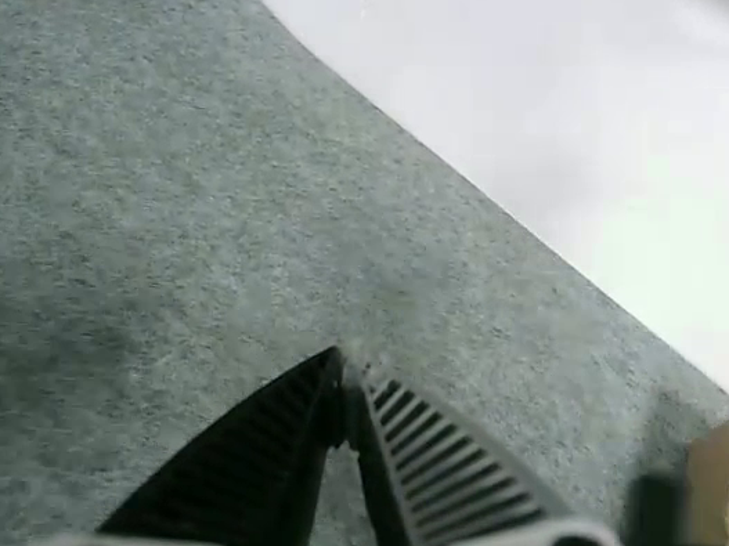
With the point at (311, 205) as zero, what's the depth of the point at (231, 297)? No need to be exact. -8 centimetres
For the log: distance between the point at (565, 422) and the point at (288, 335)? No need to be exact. 18 centimetres
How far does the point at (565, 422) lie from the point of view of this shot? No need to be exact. 38 centimetres
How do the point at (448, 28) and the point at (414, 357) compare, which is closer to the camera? The point at (414, 357)
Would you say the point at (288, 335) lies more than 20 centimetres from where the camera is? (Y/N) Y
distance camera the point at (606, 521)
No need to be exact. 34 centimetres
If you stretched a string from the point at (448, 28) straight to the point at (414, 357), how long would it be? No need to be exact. 26 centimetres
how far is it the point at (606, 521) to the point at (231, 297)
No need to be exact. 24 centimetres
